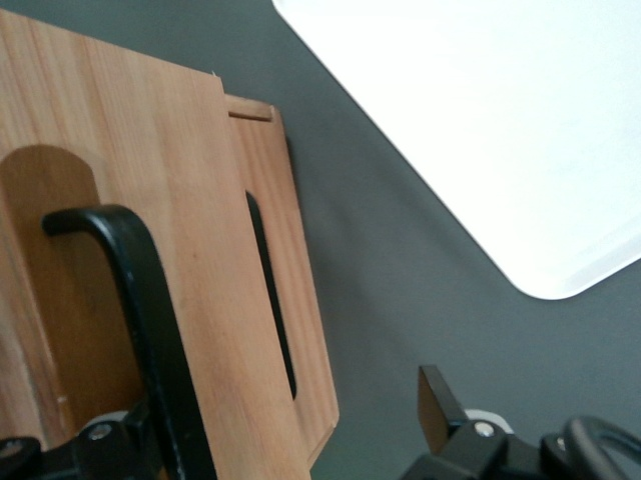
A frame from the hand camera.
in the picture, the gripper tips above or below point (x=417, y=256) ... below
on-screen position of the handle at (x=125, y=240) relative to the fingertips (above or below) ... above
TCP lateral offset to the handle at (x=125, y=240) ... left by 2.0 in
